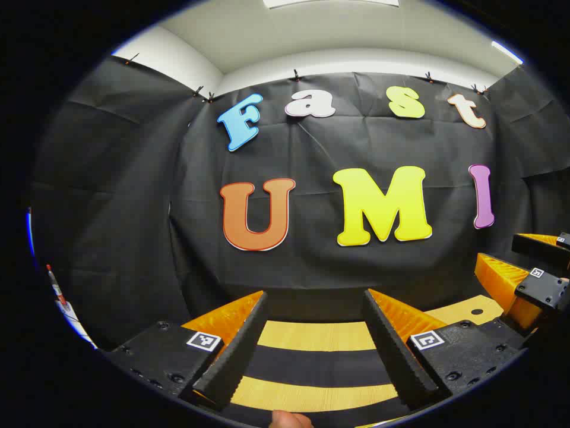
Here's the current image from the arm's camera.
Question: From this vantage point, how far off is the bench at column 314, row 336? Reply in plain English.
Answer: 0.409m.

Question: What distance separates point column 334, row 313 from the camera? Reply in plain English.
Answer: Roughly 0.495m.

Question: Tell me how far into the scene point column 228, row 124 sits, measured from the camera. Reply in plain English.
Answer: Somewhere near 0.657m.

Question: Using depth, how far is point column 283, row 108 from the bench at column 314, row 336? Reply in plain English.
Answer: My estimate is 0.860m.

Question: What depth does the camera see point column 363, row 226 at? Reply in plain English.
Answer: 0.496m.

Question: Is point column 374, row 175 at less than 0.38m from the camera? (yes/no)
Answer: no

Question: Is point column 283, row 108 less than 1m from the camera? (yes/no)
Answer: yes

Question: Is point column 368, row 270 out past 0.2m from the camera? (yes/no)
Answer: yes

